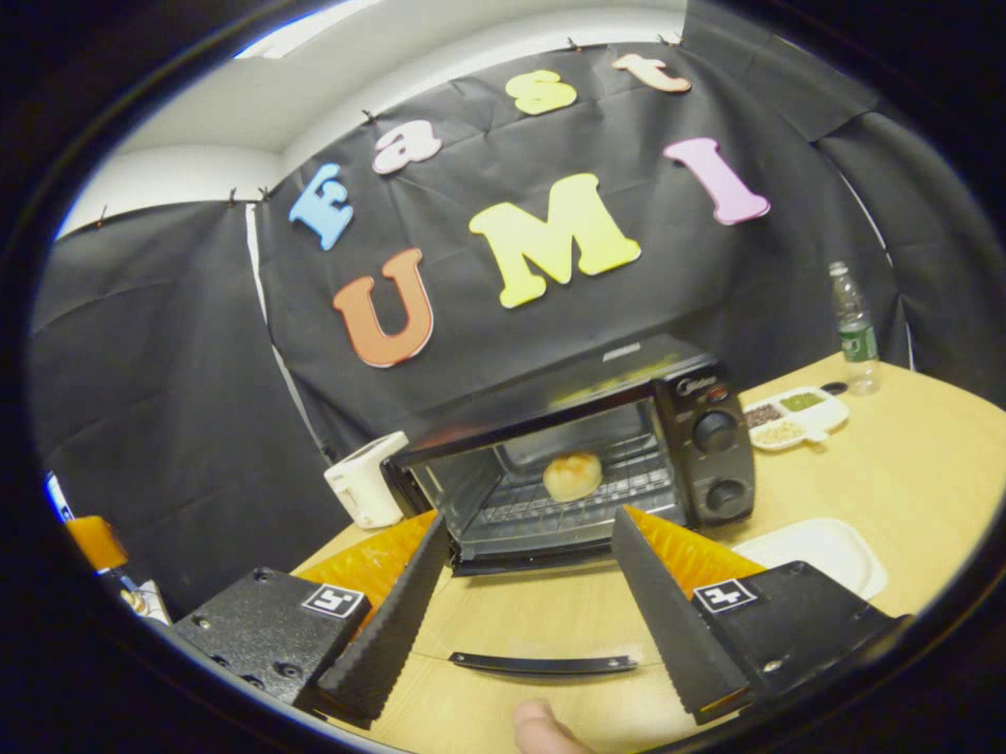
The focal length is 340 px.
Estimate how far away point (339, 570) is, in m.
0.082
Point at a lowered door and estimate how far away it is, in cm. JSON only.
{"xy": [532, 552], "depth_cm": 31.2}
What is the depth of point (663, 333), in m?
0.678
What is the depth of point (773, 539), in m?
0.206
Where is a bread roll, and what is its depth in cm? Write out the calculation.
Position in the image: (572, 477)
Edges: (543, 483), (602, 472)
Size in the image = sqrt((602 - 543)**2 + (483 - 472)**2) = 60 px
Physical size ~ 7.2 cm
Distance from the camera = focal length * physical size / size in the image = 340 * 7.2 / 60 = 40.8 cm
